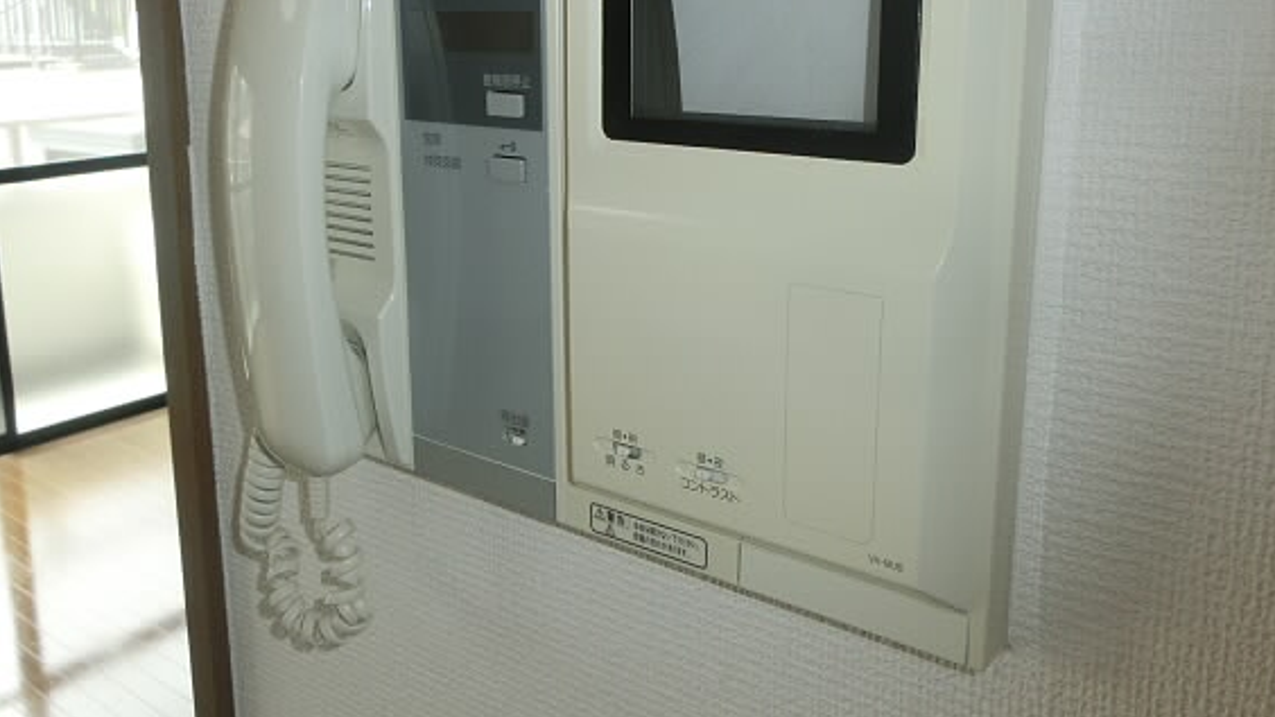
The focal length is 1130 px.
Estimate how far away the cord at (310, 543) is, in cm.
46.7
